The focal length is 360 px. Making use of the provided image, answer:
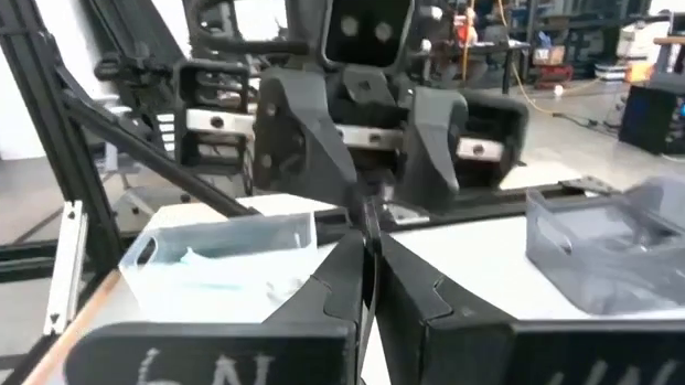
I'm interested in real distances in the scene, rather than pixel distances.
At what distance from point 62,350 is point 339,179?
0.41 metres

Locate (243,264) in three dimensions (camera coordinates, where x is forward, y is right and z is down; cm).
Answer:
(37.1, -10.3, 7.4)

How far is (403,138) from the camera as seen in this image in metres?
0.18

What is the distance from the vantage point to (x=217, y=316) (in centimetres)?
38.0

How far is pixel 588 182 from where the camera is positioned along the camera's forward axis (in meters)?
0.57

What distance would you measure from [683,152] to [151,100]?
3524 millimetres

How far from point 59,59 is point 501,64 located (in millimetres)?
4387

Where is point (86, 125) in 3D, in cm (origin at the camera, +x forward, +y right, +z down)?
(40.3, -29.4, -7.7)

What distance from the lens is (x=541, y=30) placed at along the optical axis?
14.278ft

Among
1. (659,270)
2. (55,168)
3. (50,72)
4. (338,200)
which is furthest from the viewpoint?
(55,168)

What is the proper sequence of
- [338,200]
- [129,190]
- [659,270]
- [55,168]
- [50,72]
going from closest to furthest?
[338,200] → [659,270] → [50,72] → [55,168] → [129,190]

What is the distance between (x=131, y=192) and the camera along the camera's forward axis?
2.42 m

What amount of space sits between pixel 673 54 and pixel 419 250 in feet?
12.26

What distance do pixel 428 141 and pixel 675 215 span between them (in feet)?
1.54

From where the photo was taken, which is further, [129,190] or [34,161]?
[34,161]

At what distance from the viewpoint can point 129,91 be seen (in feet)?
4.91

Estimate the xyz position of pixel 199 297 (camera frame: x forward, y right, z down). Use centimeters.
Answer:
(36.7, -14.7, 10.8)

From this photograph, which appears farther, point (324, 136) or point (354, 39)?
point (354, 39)

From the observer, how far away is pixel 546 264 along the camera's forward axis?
1.299 feet

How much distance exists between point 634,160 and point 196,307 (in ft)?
10.55

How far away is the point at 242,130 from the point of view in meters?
0.18

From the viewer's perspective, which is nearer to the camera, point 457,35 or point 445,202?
point 445,202

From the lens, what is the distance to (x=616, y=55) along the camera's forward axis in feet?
14.69
